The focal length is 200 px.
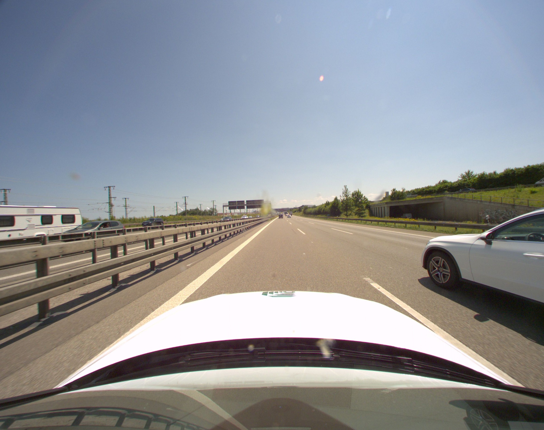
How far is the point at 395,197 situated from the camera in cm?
6397

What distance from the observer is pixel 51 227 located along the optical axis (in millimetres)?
14650

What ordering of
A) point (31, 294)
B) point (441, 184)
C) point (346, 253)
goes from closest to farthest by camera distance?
point (31, 294)
point (346, 253)
point (441, 184)

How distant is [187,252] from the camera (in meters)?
8.85

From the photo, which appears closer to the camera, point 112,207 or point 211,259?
point 211,259

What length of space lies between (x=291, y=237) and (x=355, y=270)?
28.2ft

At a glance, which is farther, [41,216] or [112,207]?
[112,207]

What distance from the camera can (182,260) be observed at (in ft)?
23.1

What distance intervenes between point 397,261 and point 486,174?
7485 cm

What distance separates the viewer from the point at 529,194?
110ft

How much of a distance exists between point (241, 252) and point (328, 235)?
27.5 feet

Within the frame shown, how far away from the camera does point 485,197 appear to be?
130ft

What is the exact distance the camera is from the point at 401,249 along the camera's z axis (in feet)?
28.3

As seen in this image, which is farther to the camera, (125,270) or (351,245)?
(351,245)

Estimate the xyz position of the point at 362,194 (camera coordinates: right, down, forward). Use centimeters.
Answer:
(2235, -498, 5235)

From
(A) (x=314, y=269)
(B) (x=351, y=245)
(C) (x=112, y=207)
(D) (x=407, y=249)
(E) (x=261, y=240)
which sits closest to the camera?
(A) (x=314, y=269)

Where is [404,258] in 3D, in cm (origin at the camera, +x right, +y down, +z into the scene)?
(432, 149, 684)

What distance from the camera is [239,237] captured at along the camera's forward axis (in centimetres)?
1414

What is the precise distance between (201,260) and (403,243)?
9702 millimetres

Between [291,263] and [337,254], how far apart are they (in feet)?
7.04

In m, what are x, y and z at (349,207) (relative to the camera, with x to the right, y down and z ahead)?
(22.12, -1.85, 61.16)

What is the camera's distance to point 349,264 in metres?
6.23

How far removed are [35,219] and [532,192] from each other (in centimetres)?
6222
